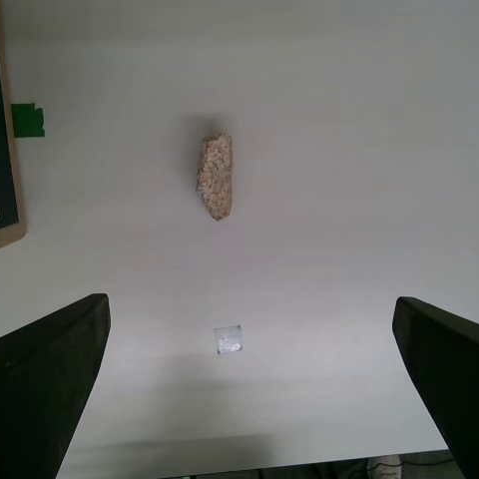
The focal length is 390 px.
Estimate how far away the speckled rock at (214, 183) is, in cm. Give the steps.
Actual size ≈ 6.5 cm
Edges: (214, 136), (214, 219)
Apparent size = 219 − 136 = 83 px
Depth = focal length × actual size ÷ apparent size = 390 × 6.5 ÷ 83 = 30.5 cm
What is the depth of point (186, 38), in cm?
30.6
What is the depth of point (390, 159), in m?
0.340
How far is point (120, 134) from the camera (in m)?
0.312
